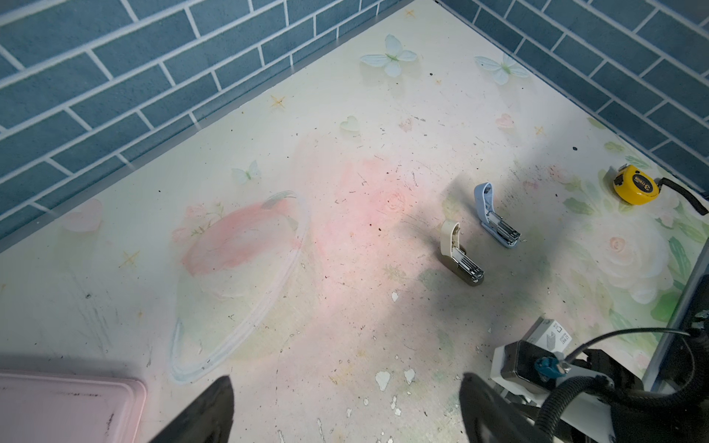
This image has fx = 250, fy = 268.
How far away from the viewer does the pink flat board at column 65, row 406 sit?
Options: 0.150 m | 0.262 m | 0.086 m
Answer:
0.262 m
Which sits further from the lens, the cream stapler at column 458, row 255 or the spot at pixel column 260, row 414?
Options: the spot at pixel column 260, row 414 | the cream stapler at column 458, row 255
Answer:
the cream stapler at column 458, row 255
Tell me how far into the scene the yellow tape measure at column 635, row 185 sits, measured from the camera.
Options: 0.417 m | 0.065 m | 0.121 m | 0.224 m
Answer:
0.417 m
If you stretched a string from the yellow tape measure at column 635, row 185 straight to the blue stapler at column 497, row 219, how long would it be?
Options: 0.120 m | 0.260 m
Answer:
0.260 m
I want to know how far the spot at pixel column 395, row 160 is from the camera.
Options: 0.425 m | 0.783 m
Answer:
0.425 m
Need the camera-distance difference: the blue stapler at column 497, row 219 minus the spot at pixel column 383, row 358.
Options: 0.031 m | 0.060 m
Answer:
0.060 m
